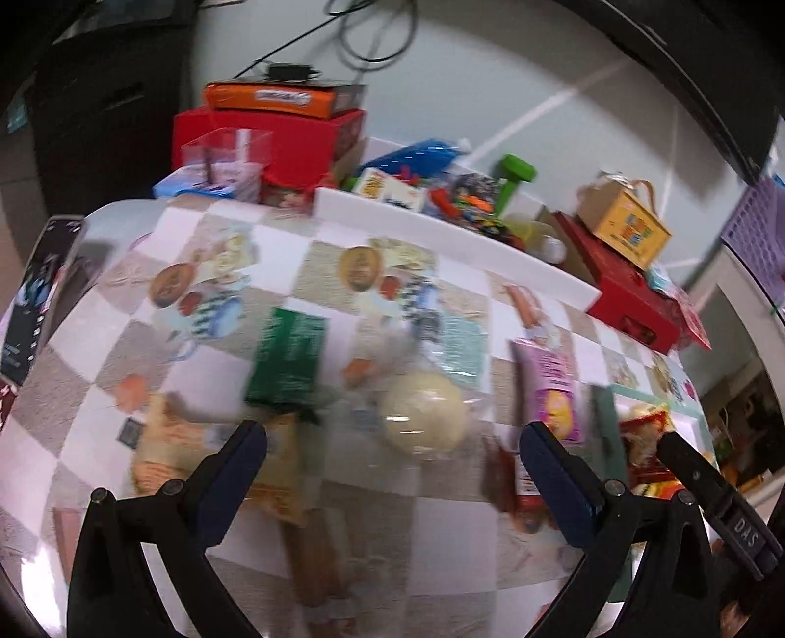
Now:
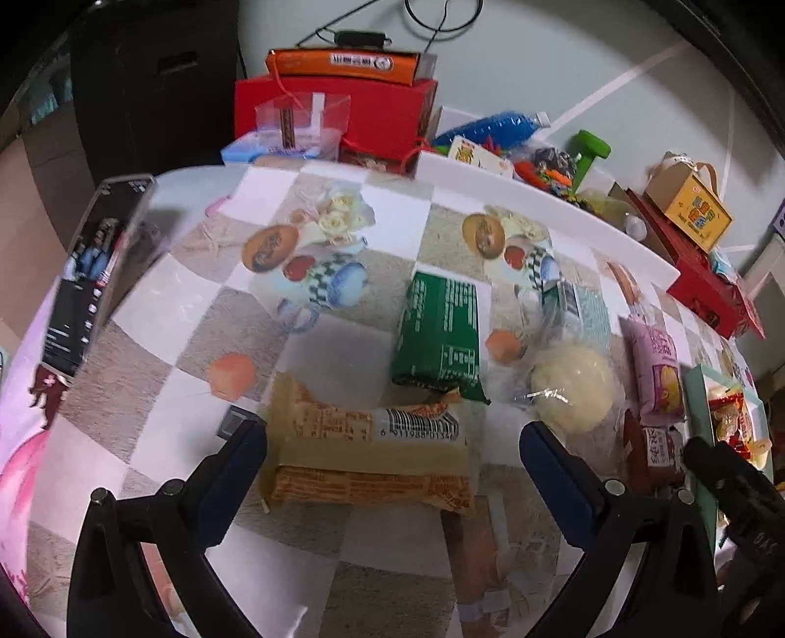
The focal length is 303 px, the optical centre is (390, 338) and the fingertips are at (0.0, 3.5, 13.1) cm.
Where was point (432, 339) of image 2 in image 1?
[273, 368]
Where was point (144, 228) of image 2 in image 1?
[80, 261]
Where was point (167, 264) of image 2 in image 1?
[92, 297]
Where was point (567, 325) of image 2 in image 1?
[421, 353]
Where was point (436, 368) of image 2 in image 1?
[272, 394]
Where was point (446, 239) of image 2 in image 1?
[322, 273]
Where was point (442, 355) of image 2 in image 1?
[278, 383]
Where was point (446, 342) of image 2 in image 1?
[284, 371]
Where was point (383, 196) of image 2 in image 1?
[272, 234]
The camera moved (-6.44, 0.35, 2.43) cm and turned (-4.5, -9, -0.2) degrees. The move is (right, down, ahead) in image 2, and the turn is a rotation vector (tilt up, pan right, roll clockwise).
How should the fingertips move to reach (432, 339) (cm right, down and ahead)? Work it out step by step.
Same point in image 1: (273, 368)
Lens distortion: small
Without the rotation = (273, 368) rotated by (4.5, 9, 0.2) degrees = (325, 343)
Disparity in x = 325 - 432 = -107 px
Pixels from centre = 325 - 390 = -65 px
Depth = (focal length * move right - pixels from centre * move ahead) / disparity = (303 * (-6.44) - (-65) * 2.43) / (-107) = (-1951.32 - (-157.95)) / (-107) = -1793.37 / (-107) = 16.8 cm
Right of the camera = (x - centre x) * depth / focal length = (432 - 390) * 16.8 / 303 = 2.3 cm
Down from the camera = (y - centre y) * depth / focal length = (339 - 338) * 16.8 / 303 = 0.1 cm
Offset = (right, down, depth) - fingertips = (2.3, 0.1, 16.8) - (0.0, 3.5, 13.1) = (2.3, -3.4, 3.7) cm
Between the fingers? no
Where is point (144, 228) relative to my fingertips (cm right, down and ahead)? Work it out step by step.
Same point in image 1: (80, 261)
Lens distortion: noticeable, but triangulation still works here
Without the rotation = (80, 261) rotated by (4.5, 9, 0.2) degrees = (160, 246)
Disparity in y = 246 - 228 = 18 px
Pixels from centre = 246 - 338 = -92 px
Depth = (focal length * move down - pixels from centre * move ahead) / disparity = (303 * 0.35 - (-92) * 2.43) / 18 = (106.05 - (-223.56)) / 18 = 329.61 / 18 = 18.3 cm
Right of the camera ≈ -21.2 cm
Down from the camera ≈ -9.5 cm
Offset = (right, down, depth) - fingertips = (-21.2, -9.5, 18.3) - (0.0, 3.5, 13.1) = (-21.2, -13.0, 5.2) cm
Between the fingers? no
